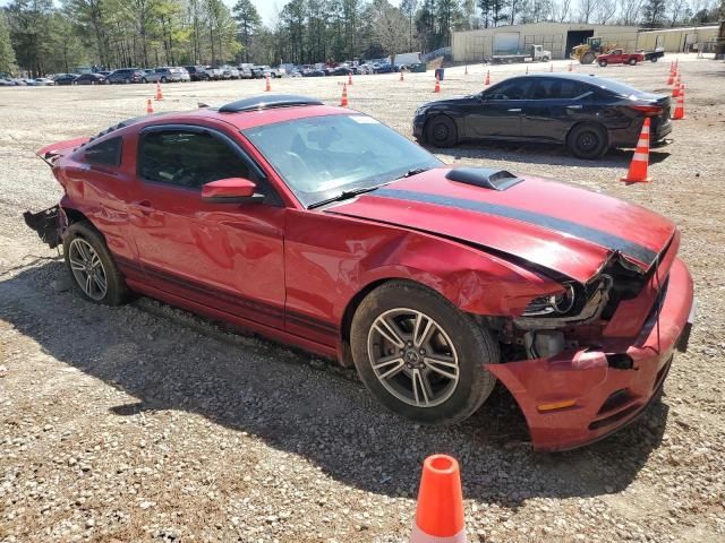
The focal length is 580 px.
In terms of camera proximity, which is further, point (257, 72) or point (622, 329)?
point (257, 72)

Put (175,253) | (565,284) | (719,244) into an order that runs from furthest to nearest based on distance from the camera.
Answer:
1. (719,244)
2. (175,253)
3. (565,284)

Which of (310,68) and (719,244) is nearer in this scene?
(719,244)

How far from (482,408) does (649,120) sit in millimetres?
8154

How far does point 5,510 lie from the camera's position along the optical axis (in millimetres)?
2693

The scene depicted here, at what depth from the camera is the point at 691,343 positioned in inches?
157

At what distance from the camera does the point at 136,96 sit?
28.8 metres

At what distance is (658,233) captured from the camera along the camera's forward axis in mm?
3273

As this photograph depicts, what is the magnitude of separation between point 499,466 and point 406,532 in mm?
620

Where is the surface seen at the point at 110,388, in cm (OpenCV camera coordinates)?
(-158, 74, 367)

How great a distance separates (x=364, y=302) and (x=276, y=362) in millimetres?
1064

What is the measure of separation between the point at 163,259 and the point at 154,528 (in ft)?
6.95

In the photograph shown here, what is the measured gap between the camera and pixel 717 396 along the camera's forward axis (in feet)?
11.0

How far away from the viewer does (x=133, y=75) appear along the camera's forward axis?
5394 centimetres

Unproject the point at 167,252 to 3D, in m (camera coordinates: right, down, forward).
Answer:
(-1.39, -0.13, 4.15)

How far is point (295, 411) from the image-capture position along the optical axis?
3348 mm

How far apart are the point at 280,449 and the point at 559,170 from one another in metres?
7.86

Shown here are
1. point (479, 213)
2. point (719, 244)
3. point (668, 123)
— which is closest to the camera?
point (479, 213)

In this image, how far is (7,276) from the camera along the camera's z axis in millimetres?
5734

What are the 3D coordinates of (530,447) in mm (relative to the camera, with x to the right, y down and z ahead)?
(846, 886, 2941)

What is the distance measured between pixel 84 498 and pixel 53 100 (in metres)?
29.9

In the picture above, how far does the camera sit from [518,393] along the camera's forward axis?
8.74 feet

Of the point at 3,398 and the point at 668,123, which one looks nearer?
the point at 3,398
